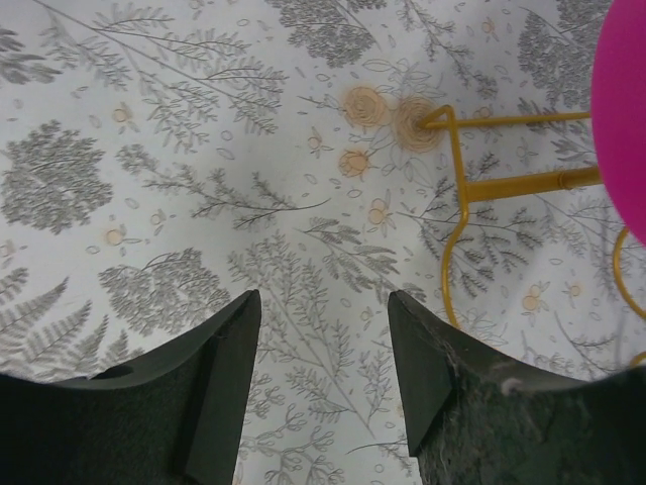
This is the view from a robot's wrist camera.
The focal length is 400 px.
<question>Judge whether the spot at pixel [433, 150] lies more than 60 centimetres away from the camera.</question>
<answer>No</answer>
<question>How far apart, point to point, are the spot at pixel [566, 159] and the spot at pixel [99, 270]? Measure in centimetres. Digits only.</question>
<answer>33.9</answer>
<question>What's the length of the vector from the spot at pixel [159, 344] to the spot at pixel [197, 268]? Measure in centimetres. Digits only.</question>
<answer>5.1</answer>
